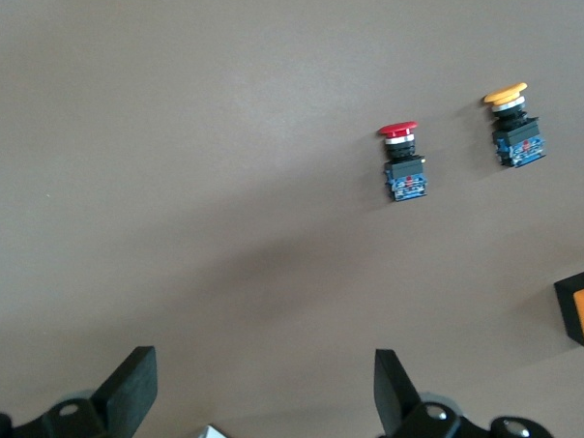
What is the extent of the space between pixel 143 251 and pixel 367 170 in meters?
0.268

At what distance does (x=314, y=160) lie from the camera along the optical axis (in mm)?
408

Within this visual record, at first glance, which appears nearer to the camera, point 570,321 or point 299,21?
point 299,21

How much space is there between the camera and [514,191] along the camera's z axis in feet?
1.372

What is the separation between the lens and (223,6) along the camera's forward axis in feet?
1.241

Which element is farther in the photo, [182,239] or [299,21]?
[182,239]

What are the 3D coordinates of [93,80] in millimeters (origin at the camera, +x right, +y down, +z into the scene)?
(-208, -145, 390)

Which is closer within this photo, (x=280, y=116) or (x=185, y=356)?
(x=280, y=116)

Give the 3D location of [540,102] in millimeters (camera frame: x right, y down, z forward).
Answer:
(268, -125, 400)

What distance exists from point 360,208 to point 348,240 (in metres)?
0.039

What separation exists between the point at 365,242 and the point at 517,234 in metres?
0.178

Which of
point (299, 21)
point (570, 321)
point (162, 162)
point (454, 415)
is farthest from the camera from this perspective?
point (570, 321)

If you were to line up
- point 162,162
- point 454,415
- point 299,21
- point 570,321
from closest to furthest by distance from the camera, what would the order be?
point 454,415
point 299,21
point 162,162
point 570,321

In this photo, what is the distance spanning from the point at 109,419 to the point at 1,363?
1.506 feet

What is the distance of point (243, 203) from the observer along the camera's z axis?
1.366 feet

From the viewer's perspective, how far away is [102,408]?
0.113m

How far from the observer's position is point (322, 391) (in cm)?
46.1

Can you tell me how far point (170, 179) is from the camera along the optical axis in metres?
0.410

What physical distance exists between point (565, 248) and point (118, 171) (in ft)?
1.696

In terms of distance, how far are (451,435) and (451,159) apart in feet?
1.192

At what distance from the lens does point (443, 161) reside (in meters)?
0.411

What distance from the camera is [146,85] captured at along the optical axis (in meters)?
0.392

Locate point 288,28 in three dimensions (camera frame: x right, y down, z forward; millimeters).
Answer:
(-3, -195, 383)
